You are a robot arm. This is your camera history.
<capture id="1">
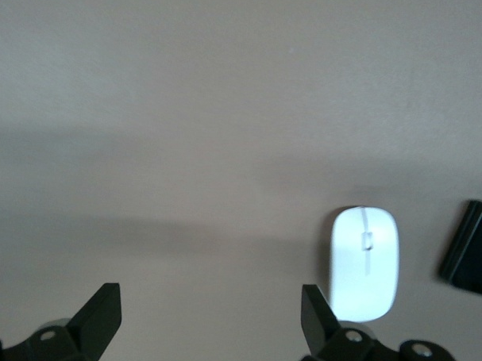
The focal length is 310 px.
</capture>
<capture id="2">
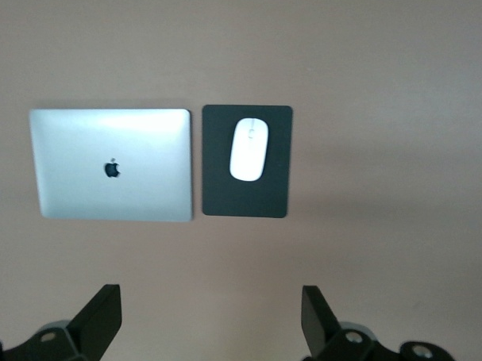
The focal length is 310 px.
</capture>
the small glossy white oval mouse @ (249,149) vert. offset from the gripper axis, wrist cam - up by 9.1 cm
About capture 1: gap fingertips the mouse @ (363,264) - 15.4 cm
